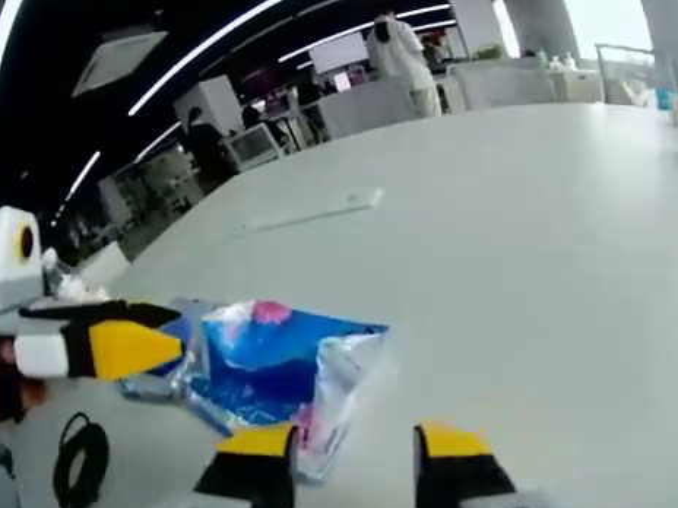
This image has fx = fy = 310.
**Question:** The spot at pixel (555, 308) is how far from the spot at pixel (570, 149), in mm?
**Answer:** 343

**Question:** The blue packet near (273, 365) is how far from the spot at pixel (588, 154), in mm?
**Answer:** 472

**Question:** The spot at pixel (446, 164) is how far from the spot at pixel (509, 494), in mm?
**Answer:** 439

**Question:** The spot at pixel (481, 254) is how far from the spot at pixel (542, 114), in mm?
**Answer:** 594

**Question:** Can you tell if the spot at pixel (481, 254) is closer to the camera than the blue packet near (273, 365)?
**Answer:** nope

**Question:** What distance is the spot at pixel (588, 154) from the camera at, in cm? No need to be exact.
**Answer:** 31

